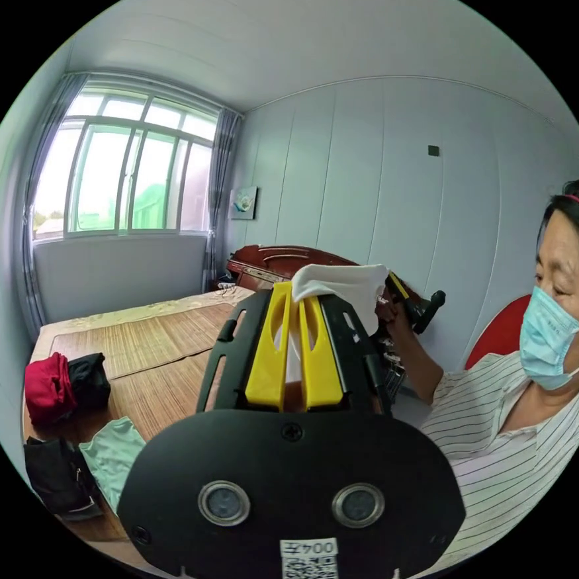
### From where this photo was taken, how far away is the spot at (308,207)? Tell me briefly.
Seen from the camera, the spot at (308,207) lies at a depth of 7.2 feet.

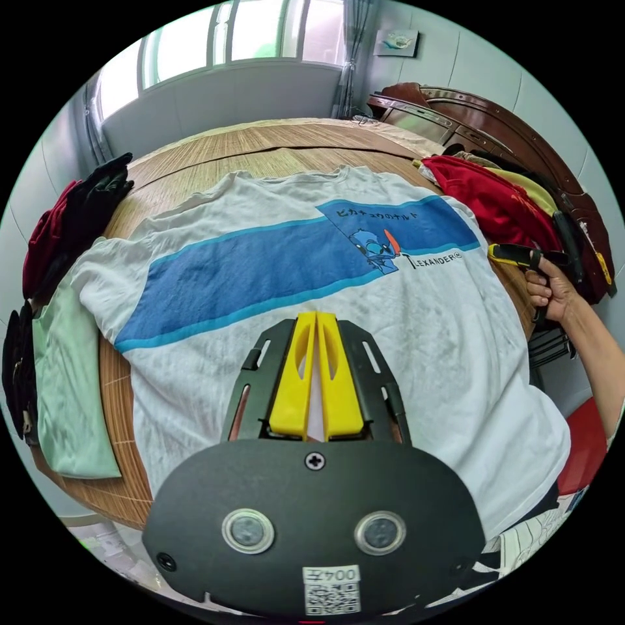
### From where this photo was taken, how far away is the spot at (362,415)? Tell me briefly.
Seen from the camera, the spot at (362,415) lies at a depth of 0.2 feet.

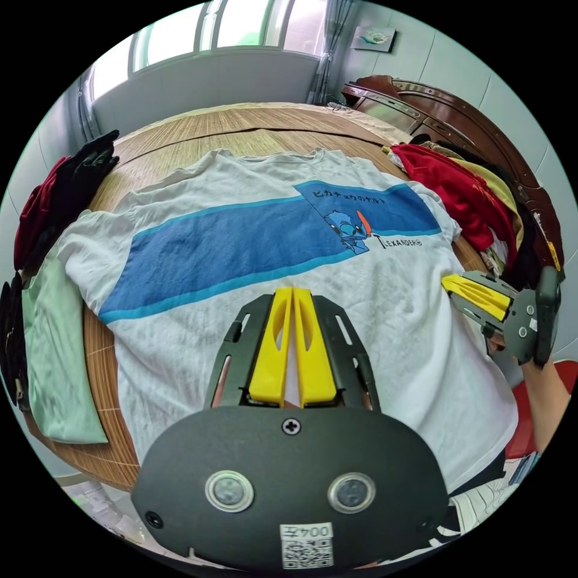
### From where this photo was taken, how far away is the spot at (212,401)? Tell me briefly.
Seen from the camera, the spot at (212,401) lies at a depth of 0.2 feet.

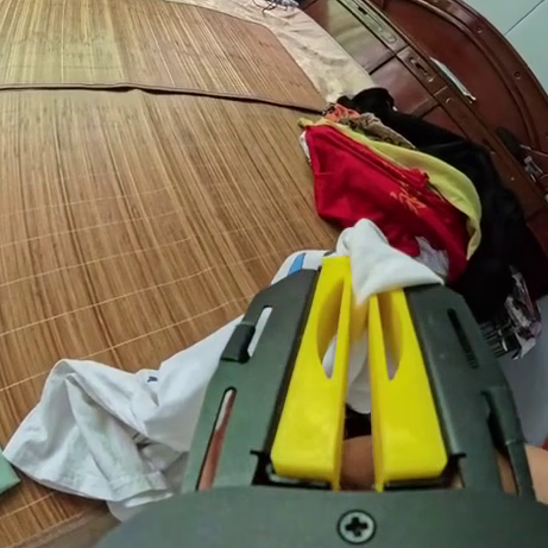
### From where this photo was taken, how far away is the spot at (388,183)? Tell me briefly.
Seen from the camera, the spot at (388,183) lies at a depth of 2.9 feet.

